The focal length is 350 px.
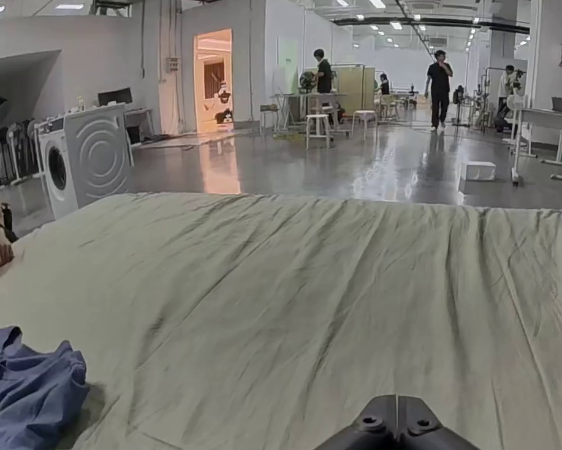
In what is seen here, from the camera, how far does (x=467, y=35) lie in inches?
222.06

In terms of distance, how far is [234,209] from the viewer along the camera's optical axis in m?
0.95

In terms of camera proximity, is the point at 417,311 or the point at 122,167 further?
the point at 122,167

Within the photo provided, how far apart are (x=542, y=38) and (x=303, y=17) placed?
5130 mm

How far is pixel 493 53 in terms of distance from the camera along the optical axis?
5.48 meters

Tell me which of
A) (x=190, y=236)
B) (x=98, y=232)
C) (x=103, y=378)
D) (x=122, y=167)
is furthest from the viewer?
(x=122, y=167)

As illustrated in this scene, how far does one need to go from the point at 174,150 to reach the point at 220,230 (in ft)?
18.64

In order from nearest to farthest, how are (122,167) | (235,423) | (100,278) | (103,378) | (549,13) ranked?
(235,423), (103,378), (100,278), (122,167), (549,13)

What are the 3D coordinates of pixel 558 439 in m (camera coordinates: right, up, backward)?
(0.238, -0.202, -0.203)

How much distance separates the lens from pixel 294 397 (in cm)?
33.5

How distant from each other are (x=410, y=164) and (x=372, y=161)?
1.409 ft

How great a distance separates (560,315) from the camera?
0.36 meters

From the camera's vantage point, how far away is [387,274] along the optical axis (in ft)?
1.77

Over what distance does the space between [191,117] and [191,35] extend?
1.85 metres

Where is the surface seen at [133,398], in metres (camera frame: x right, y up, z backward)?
(-0.184, -0.187, -0.358)

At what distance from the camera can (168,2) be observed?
21.840 feet

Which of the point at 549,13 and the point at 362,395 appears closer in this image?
the point at 362,395

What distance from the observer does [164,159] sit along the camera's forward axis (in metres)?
5.28

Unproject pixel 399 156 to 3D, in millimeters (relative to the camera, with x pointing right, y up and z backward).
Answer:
(1386, 840, -3976)

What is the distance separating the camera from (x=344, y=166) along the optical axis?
12.036 ft

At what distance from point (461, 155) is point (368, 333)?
4167mm

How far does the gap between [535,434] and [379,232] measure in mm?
517
